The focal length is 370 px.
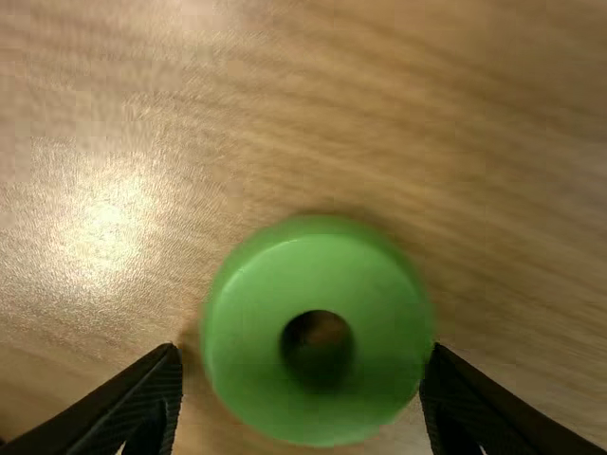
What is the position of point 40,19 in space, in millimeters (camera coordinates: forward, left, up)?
(85, 60, 49)

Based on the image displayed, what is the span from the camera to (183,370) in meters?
0.099

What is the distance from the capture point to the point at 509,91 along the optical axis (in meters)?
0.088

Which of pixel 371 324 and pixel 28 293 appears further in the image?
pixel 28 293

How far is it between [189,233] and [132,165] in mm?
22

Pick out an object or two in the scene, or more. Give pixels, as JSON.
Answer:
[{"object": "light green ring", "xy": [389, 340]}]

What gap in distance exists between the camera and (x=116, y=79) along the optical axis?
0.287ft

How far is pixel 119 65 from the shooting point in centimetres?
8.7

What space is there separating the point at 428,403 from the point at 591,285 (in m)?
0.054

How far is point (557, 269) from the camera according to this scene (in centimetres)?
9.5

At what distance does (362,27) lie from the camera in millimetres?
86

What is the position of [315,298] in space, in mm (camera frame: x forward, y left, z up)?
(74, -4, -14)

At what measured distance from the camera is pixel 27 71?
0.087 metres

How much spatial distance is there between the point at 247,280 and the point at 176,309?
3.3 cm

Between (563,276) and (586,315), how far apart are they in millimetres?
13

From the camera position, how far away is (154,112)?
0.291ft
